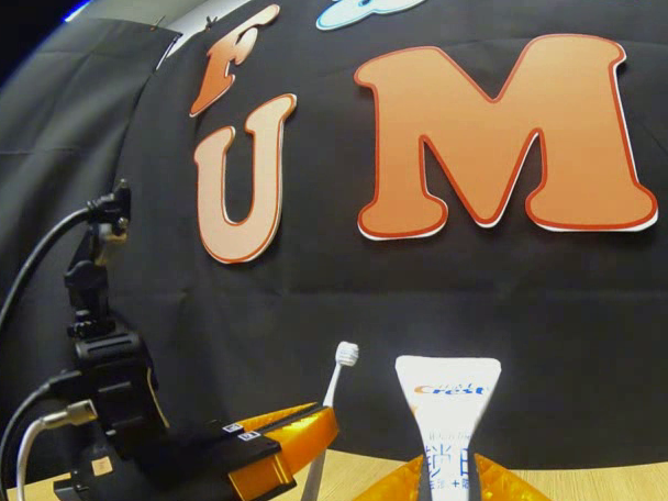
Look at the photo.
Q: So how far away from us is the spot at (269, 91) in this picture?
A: 0.594 metres
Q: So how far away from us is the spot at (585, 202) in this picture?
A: 0.298 metres
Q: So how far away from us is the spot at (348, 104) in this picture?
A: 0.479 metres
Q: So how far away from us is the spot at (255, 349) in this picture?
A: 0.597 metres
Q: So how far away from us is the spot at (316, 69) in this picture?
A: 0.532 metres
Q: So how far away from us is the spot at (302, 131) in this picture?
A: 0.526 metres
